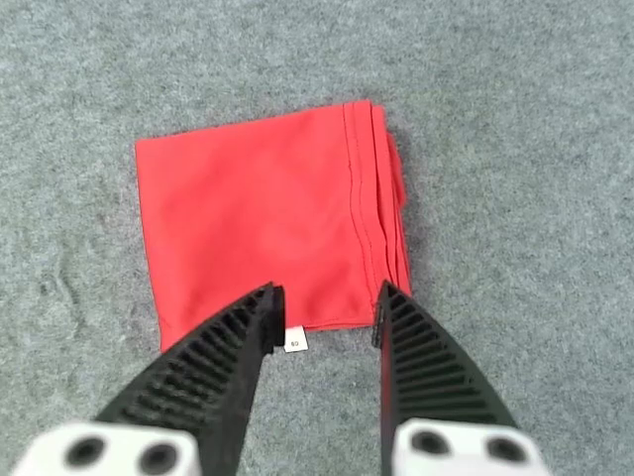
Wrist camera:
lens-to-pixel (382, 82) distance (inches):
12.8
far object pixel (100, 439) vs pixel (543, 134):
pixel (543, 134)
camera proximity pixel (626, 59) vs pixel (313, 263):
pixel (313, 263)
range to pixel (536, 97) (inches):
13.0
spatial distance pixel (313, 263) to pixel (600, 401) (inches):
8.8
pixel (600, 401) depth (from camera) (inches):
12.2
